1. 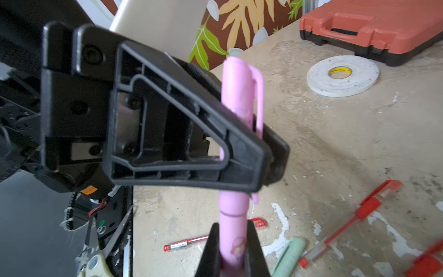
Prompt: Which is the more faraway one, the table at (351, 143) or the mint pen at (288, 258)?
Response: The table.

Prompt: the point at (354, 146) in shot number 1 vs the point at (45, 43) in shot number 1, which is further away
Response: The point at (354, 146) in shot number 1.

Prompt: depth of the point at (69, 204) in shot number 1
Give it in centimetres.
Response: 37.1 centimeters.

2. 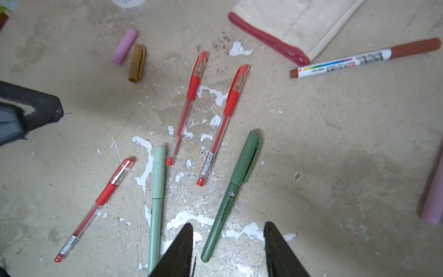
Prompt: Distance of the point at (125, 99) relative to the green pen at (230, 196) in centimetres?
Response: 20.5 centimeters.

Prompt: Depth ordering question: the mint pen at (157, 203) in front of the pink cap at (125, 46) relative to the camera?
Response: Yes.

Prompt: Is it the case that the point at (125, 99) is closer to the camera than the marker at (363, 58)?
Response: No.

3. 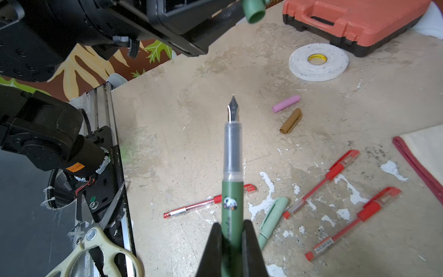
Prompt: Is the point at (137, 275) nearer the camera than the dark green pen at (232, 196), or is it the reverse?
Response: The dark green pen at (232, 196).

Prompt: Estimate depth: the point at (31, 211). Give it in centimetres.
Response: 33.3 centimeters.

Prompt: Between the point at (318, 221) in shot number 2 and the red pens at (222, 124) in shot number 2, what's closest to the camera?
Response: The point at (318, 221) in shot number 2.

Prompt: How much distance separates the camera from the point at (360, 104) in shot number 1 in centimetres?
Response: 27.9 centimeters.

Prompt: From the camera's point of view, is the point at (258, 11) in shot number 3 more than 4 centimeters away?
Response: Yes.

